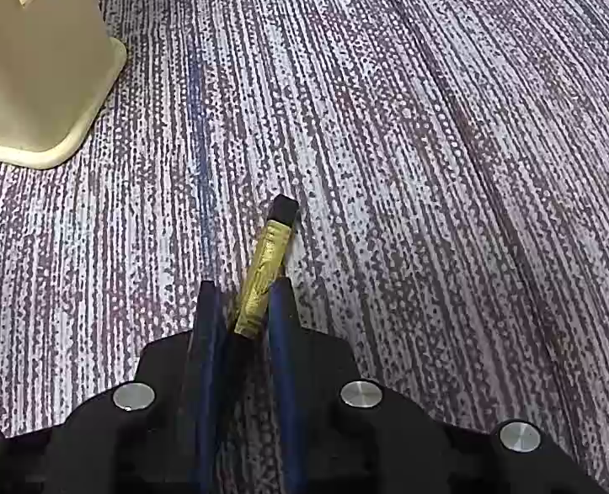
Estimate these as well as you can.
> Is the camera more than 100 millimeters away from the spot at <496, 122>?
yes
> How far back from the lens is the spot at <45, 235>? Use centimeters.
around 14.7 centimeters
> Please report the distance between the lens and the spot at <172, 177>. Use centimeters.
around 15.3 centimeters
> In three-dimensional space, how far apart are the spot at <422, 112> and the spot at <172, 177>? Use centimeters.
around 8.1 centimeters
